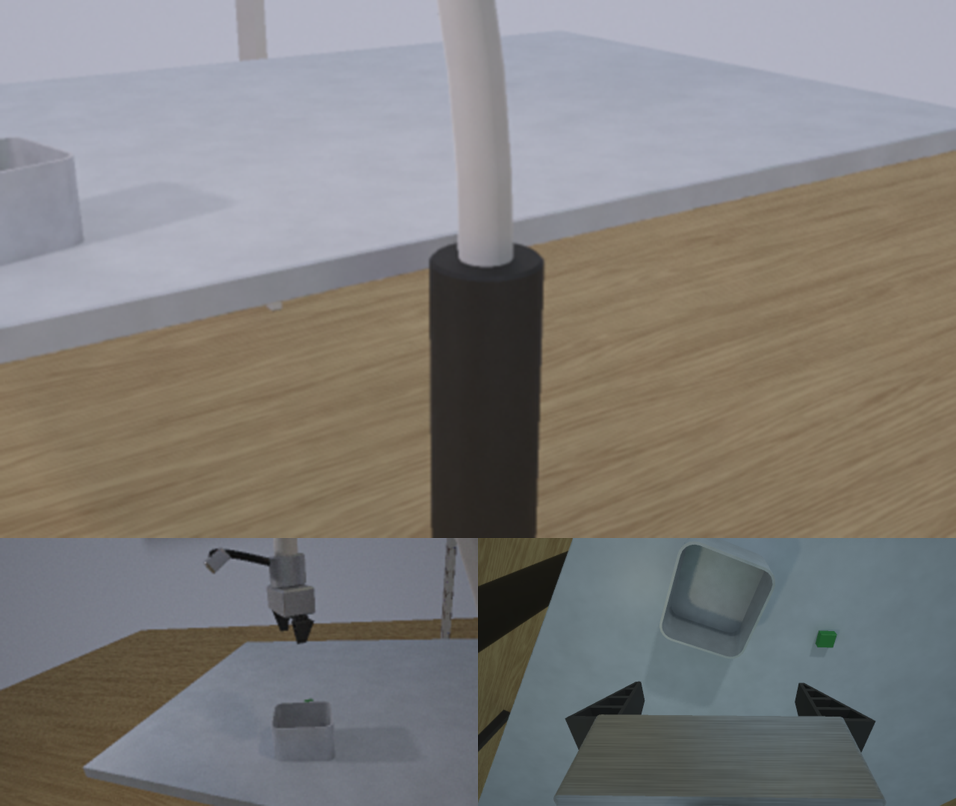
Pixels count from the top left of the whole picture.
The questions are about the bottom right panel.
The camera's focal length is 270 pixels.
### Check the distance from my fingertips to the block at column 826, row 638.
About 28.3 cm.

